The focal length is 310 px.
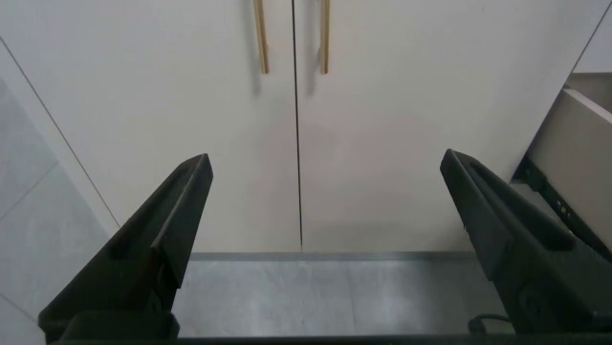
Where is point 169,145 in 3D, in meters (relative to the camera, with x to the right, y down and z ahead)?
(-0.232, -0.052, 0.545)

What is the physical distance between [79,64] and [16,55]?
8.3cm

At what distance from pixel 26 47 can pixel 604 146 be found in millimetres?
810

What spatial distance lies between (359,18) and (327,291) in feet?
2.164

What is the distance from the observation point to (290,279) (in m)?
0.850

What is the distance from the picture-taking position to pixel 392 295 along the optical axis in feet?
2.651

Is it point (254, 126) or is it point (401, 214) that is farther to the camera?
point (401, 214)

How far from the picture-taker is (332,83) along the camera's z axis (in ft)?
1.530

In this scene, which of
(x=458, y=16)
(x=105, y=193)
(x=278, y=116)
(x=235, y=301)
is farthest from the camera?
(x=235, y=301)

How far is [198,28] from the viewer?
0.414 metres

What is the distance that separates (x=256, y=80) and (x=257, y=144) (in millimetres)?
119

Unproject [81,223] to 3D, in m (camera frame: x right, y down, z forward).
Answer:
(-0.452, 0.100, 0.635)

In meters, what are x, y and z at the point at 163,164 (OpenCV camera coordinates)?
(-0.255, -0.019, 0.574)

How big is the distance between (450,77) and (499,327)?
61.8 cm

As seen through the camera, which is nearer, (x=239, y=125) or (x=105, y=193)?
(x=239, y=125)

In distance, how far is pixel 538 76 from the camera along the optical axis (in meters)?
0.457

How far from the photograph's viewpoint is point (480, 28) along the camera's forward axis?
41.3 cm

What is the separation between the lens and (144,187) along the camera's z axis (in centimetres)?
61.5

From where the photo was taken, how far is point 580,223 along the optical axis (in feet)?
1.534

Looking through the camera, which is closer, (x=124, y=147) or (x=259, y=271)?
(x=124, y=147)

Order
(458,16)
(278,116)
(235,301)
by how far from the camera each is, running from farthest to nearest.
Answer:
(235,301), (278,116), (458,16)

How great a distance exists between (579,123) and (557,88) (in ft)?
0.198

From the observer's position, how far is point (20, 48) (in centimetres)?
43.4
